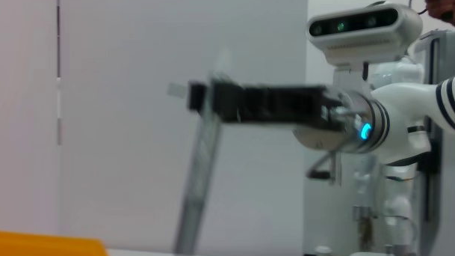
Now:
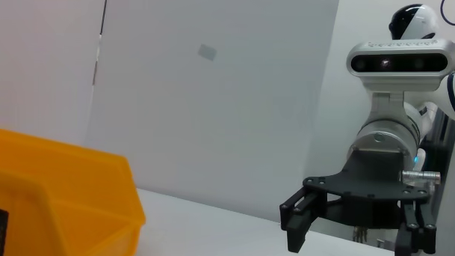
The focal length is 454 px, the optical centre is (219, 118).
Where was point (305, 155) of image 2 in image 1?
[300, 185]
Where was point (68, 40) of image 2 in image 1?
[22, 103]
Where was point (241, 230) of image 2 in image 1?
out of view
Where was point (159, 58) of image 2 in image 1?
[127, 105]
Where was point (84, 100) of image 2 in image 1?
[50, 163]
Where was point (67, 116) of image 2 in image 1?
[34, 185]
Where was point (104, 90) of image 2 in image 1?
[71, 148]
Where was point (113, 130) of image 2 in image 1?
[88, 190]
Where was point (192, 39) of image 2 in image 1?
[159, 79]
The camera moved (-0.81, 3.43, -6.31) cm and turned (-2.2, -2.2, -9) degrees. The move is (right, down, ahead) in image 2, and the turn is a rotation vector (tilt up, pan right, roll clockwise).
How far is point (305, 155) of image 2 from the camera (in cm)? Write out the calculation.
Match in image 1: (300, 185)
Lens distortion: small
With the camera's turn undone = (300, 185) rotated by (2.2, 2.2, 9) degrees = (307, 181)
Shift in y = 181 - 155 = 26 px
Pixels from centre = 181 - 118 = 63 px
Depth = (focal length · move down - pixels from centre · move ahead) / shift = (454 · 3.43 - 63 · (-6.31)) / 26 = (1557.22 - (-397.53)) / 26 = 1954.75 / 26 = 75.2 cm
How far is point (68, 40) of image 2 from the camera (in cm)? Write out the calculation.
Match in image 1: (22, 103)
Lens distortion: small
With the camera's turn undone = (22, 103) rotated by (2.2, 2.2, 9) degrees = (48, 57)
Shift in x = 48 - 68 = -20 px
Pixels from centre = 48 - 219 = -171 px
Depth = (focal length · move right - pixels from centre · move ahead) / shift = (454 · (-0.81) - (-171) · (-6.31)) / (-20) = (-367.74 - 1079.01) / (-20) = -1446.75 / (-20) = 72.3 cm
